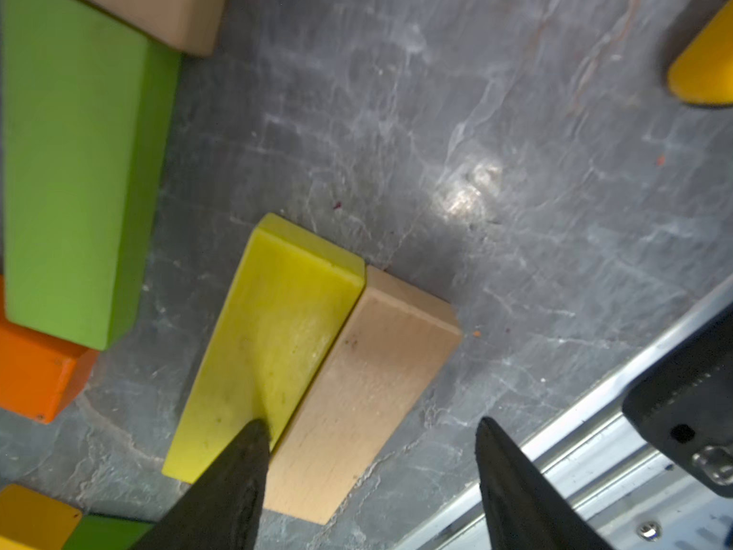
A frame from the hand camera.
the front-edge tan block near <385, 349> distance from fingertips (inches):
1
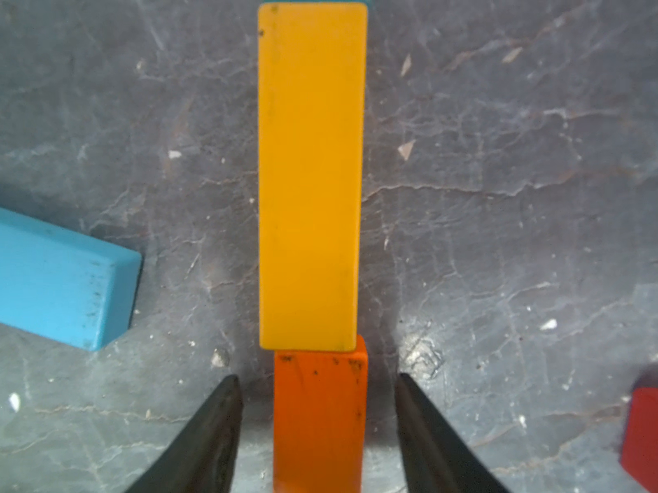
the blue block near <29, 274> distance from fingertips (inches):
4
